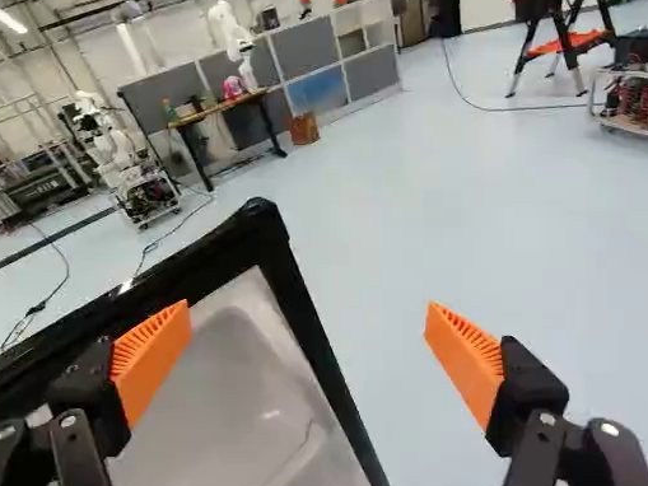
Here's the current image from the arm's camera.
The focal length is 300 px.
Prompt: The spot at pixel (343, 224) from the spot at pixel (157, 465), distance (cm)? Format: JSON
Response: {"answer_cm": 169}

Prompt: The spot at pixel (245, 188) or the spot at pixel (329, 43): which one is farther away from the camera? Format: JSON
Response: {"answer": "spot at pixel (329, 43)"}

Prompt: Please tell me the depth of the spot at pixel (644, 253) as seen from the camera. I need it in cm. Format: JSON
Response: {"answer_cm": 111}

Prompt: How far into the scene is the spot at pixel (33, 201), counting from the camera (cm)? Format: JSON
Response: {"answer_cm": 474}

Prompt: Check the photo: how much farther is the spot at pixel (386, 47) than the spot at pixel (157, 465) (cm)? Format: JSON
Response: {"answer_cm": 391}

Prompt: how far is the spot at pixel (644, 253) from the spot at pixel (386, 47) in real life
I need it in cm. Format: JSON
Response: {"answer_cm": 405}

